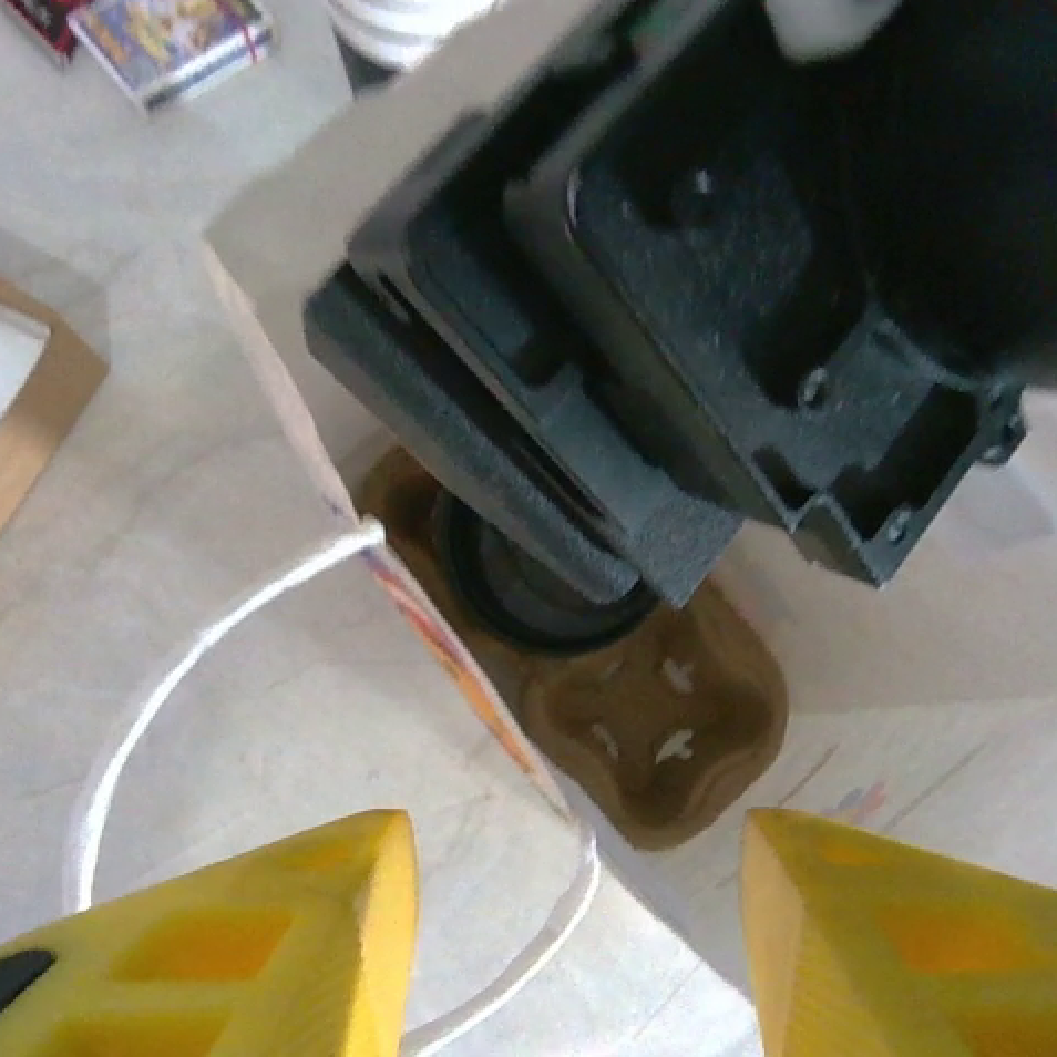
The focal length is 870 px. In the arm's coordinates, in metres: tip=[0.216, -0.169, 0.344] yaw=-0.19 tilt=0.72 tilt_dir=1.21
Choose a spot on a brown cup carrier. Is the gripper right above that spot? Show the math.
Brown cup carrier: at (663, 719)
Spot straight below the gripper: (471, 781)
Offset right in the picture ≈ 0.091 m
Offset up in the picture ≈ 0.028 m
Picture right, in the arm's axes = (cos(yaw), sin(yaw)) = (cos(-0.19), sin(-0.19)) = (0.982, -0.189)
Picture up, in the arm's axes = (-sin(yaw), cos(yaw)) = (0.189, 0.982)
Move = offset right * picture right + offset up * picture up = 0.091 * (0.982, -0.189) + 0.028 * (0.189, 0.982) = (0.095, 0.010) m
New position = tip + move = (0.216, -0.169) + (0.095, 0.010) = (0.311, -0.159) m
Distance to move = sqrt(0.095^2 + 0.010^2) = 0.096 m
Lined up (within 0.02 m)? 0.096 >= 0.02, so no
